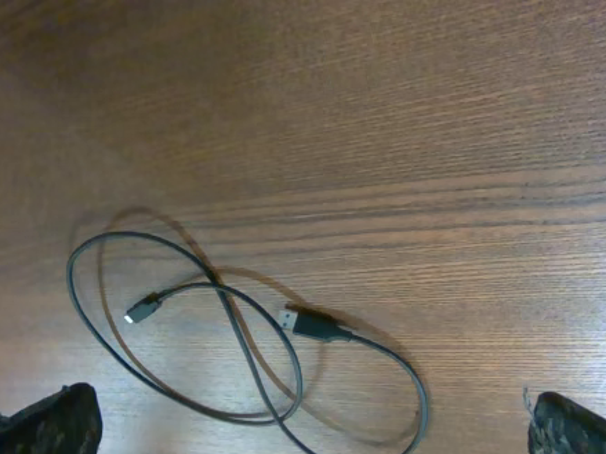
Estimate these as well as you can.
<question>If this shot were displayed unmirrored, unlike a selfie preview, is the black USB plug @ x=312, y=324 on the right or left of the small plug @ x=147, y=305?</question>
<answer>right</answer>
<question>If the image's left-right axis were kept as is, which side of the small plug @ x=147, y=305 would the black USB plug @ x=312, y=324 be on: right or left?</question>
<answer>right</answer>
